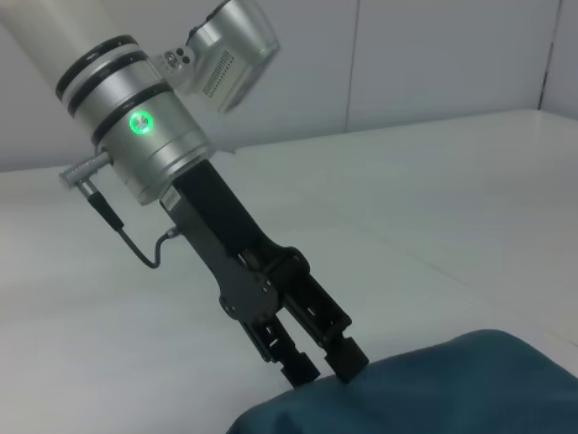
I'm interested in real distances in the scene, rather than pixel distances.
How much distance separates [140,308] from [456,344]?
0.805 feet

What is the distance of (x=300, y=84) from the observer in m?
1.05

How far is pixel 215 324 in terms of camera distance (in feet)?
1.87

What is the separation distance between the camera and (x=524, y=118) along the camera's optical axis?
4.151 ft

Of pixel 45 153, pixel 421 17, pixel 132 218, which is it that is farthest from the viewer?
pixel 421 17

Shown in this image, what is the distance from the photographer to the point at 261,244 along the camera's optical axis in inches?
16.99

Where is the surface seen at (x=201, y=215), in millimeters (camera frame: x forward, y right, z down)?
(429, -50, -1)

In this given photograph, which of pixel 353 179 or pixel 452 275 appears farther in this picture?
pixel 353 179

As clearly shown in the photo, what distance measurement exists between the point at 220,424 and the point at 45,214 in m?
0.38

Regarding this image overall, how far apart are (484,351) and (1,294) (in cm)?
37.8

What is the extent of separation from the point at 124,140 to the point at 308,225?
0.37 m

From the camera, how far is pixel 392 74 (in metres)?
1.12

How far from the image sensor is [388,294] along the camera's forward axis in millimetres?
638

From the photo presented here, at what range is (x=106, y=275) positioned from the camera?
637 millimetres

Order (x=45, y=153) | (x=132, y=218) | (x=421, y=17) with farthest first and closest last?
(x=421, y=17), (x=45, y=153), (x=132, y=218)

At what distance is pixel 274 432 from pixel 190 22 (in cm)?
63.4

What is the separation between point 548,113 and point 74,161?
0.80 meters

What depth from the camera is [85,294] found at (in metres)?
0.60

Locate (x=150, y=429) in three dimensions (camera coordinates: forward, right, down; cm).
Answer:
(44.8, -8.4, 12.8)

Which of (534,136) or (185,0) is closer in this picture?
(185,0)

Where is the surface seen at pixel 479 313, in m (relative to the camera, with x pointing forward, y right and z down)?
(0.617, 0.155, 0.078)

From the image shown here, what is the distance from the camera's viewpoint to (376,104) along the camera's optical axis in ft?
3.70

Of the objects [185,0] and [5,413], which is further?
[185,0]
